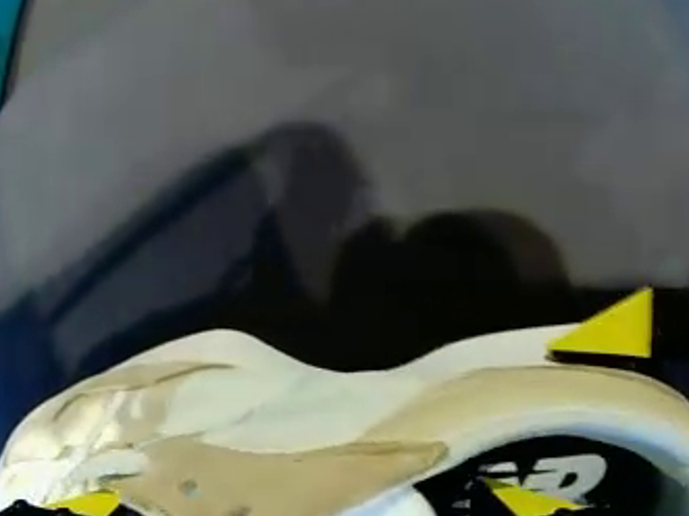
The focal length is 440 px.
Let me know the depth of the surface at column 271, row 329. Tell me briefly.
Maybe 17.5cm.

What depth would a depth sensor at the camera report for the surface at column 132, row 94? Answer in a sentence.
The camera is 19.8cm from the surface at column 132, row 94.

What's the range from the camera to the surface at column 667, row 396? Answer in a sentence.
It's 7.4cm away.

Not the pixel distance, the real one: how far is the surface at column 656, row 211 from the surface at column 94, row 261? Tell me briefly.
Roughly 26.0cm in a straight line.

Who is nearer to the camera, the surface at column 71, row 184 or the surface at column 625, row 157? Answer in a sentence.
The nearer one is the surface at column 625, row 157.

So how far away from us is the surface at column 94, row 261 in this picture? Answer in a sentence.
Its depth is about 19.2cm.

